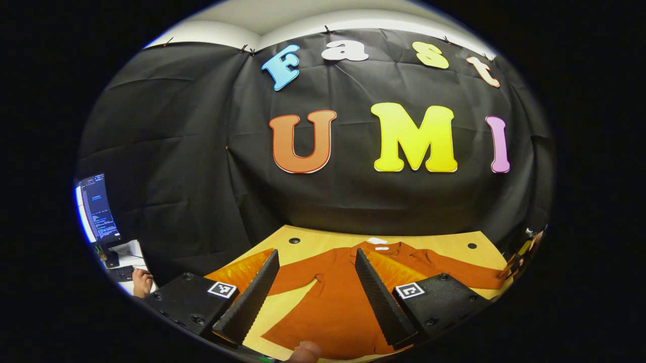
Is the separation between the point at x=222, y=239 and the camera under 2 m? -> yes
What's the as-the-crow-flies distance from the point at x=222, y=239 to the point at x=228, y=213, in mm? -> 187 mm
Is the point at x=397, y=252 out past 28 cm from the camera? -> yes
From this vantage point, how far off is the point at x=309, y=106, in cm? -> 64.1 cm
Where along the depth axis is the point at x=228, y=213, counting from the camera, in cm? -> 77.8 cm
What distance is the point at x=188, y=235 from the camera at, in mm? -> 608 mm
